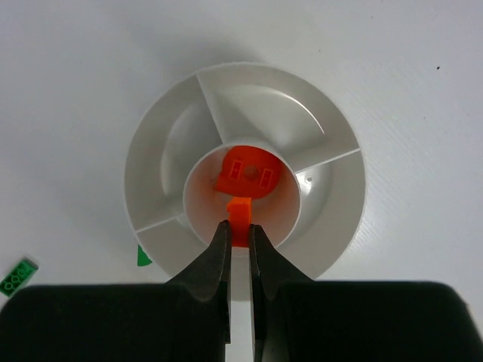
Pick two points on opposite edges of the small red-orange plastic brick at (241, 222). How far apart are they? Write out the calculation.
Real size ≈ 1.0 cm
Edge pixels: (229, 222), (250, 222)
Apparent size = 250 - 229 = 21 px
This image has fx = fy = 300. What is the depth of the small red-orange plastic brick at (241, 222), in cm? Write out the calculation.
Depth = focal length × real size / apparent size = 300 × 1.0 / 21 = 14.3 cm
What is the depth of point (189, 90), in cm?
19.6
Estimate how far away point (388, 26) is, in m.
0.244
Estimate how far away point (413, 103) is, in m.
0.257
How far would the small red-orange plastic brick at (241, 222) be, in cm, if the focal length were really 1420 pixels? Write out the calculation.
Depth = focal length × real size / apparent size = 1420 × 1.0 / 21 = 67.6 cm
